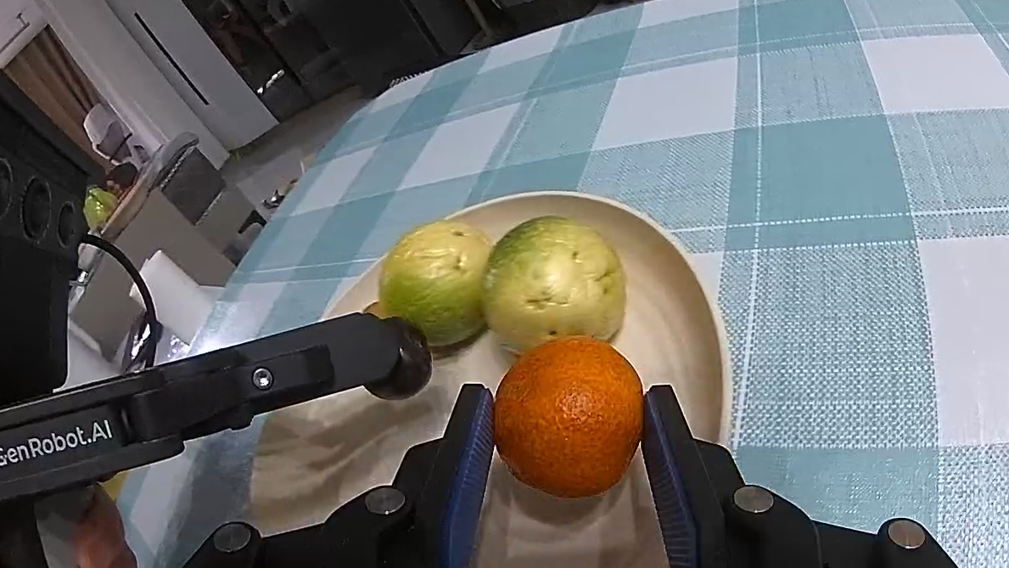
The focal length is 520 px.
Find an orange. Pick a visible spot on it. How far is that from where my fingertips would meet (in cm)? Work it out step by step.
Where the fingertips would meet: pixel (570, 420), depth: about 12.9 cm
Orange: pixel (567, 406), depth: about 11.2 cm
Forward = object depth - fingertip depth = 11.2 - 12.9 = -1.7 cm
Right of the fingertips: about -0.1 cm
Down from the fingertips: about -0.8 cm
Total distance = sqrt(forward^2 + right^2 + down^2) = sqrt((-1.7)^2 + (-0.1)^2 + (-0.8)^2) = 1.9 cm
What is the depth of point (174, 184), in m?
1.264
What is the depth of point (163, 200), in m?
0.964
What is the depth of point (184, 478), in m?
0.254
